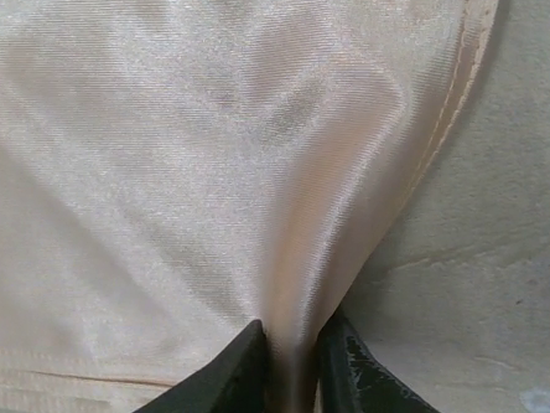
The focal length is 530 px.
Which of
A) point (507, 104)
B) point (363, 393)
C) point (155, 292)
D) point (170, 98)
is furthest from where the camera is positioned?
point (155, 292)

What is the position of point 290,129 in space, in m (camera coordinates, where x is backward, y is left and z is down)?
(-0.132, -0.004, -0.019)

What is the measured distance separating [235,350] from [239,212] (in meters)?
0.039

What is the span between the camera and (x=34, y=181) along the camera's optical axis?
0.525 feet

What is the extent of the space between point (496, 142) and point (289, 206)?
5.3 centimetres

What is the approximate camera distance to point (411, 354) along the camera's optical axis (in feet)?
0.474

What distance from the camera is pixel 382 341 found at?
14.6cm

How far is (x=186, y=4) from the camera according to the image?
0.131 meters

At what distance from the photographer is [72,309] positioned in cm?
17.2

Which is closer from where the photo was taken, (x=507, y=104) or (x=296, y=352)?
(x=507, y=104)

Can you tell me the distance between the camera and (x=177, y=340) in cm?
16.5

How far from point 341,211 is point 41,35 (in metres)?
0.089

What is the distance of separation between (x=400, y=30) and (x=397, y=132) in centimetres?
2.2

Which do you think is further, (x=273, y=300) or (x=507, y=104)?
(x=273, y=300)

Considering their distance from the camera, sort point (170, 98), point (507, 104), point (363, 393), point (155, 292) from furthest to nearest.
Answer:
point (155, 292)
point (170, 98)
point (507, 104)
point (363, 393)

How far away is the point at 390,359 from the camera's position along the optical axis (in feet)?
0.481

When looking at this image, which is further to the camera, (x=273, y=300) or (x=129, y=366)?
(x=129, y=366)

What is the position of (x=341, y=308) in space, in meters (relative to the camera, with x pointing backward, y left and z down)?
(-0.146, -0.019, 0.028)

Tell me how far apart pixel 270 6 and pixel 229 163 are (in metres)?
0.039

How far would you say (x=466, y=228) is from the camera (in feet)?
0.423

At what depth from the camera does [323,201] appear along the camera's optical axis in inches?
5.21

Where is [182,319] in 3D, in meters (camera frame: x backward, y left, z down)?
(-0.161, 0.027, 0.034)

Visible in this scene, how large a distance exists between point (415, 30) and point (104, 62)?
78mm
